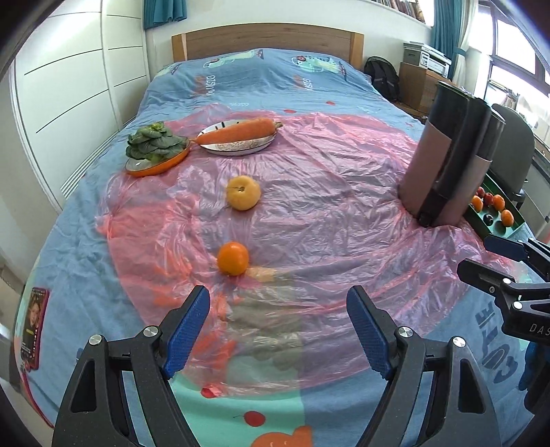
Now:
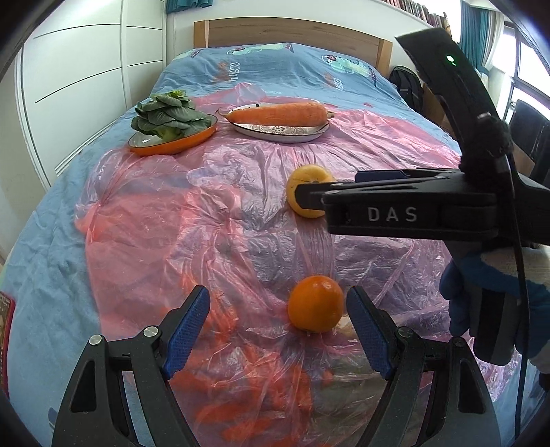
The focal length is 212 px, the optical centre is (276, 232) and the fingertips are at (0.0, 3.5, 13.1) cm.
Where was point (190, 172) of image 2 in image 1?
[169, 189]
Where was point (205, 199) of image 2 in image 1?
[178, 205]
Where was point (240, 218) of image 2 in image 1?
[198, 215]
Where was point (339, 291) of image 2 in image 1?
[243, 250]
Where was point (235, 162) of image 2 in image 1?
[198, 178]
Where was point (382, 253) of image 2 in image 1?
[285, 229]
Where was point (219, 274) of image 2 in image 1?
[183, 246]
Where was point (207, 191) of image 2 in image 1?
[179, 200]
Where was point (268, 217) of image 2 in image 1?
[215, 212]
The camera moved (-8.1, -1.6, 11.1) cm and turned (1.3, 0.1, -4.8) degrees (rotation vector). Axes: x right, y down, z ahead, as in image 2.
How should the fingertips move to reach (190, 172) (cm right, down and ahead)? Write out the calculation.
In image 1: (169, 189)
Lens distortion: too large to triangulate
Depth ≈ 20.9 cm
Right of the camera ≈ -9.3 cm
Down from the camera ≈ -6.5 cm
From the fingertips = (right, down, depth) − fingertips = (-9.3, -6.5, 20.9) − (0.0, 3.5, 13.1) = (-9.3, -10.0, 7.8) cm
If I closed now, would that point be between the fingertips? no
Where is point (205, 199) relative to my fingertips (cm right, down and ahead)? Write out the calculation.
In image 1: (178, 205)
Lens distortion: too large to triangulate
Depth ≈ 18.9 cm
Right of the camera ≈ -6.6 cm
Down from the camera ≈ -3.1 cm
From the fingertips = (right, down, depth) − fingertips = (-6.6, -3.1, 18.9) − (0.0, 3.5, 13.1) = (-6.6, -6.6, 5.8) cm
If I closed now, would that point be between the fingertips? no
